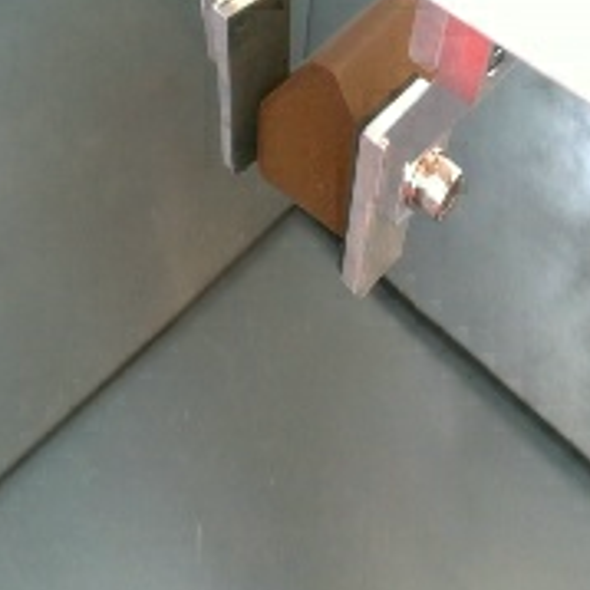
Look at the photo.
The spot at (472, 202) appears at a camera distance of 33.1 centimeters.
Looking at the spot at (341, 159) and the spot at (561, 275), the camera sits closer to the spot at (341, 159).
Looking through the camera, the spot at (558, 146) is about 31.2 centimeters away.
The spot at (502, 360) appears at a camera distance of 31.9 centimeters.
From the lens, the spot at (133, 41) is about 30.5 centimeters away.
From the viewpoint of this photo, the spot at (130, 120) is 30.5 centimeters away.
